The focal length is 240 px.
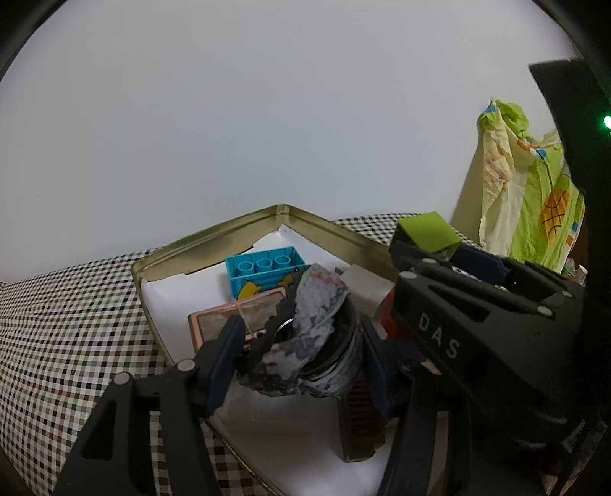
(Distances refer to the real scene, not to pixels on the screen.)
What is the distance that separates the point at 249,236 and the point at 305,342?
7.80 inches

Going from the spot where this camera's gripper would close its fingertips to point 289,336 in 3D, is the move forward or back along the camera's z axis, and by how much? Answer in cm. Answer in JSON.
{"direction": "back", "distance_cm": 3.5}

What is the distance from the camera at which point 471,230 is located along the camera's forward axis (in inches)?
17.14

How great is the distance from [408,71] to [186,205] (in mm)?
392

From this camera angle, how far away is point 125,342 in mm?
158

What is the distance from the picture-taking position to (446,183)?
0.40 meters

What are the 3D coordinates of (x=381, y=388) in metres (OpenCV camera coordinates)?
(0.028, 0.044, 0.068)

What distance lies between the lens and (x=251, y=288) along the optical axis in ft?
0.58

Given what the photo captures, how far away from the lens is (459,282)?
0.08m

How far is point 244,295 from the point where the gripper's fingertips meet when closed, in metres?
0.06

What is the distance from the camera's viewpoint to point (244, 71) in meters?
0.21

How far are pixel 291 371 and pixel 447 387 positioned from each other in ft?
0.19

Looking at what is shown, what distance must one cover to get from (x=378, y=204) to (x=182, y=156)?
31.3 centimetres

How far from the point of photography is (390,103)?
0.28 m

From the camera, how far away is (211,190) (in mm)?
283

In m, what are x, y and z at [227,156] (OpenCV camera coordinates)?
(-0.092, -0.130, 0.265)

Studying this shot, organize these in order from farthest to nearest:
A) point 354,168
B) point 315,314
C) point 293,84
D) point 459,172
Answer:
point 459,172, point 354,168, point 293,84, point 315,314

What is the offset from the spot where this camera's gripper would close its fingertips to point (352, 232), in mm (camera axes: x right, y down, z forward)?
(52, -62, 98)

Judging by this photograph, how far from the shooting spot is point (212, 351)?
8.0cm

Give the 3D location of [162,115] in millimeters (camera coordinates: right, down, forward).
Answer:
(-164, -173, 206)

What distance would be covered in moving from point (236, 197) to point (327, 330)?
0.837 ft

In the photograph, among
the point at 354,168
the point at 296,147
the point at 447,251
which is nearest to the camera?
the point at 447,251

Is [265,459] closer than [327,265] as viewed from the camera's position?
Yes

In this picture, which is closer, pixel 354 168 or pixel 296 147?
pixel 296 147

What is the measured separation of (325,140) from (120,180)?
283mm

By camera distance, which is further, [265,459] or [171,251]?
[171,251]

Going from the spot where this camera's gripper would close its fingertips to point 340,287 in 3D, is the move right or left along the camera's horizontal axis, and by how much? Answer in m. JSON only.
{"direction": "right", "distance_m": 0.019}
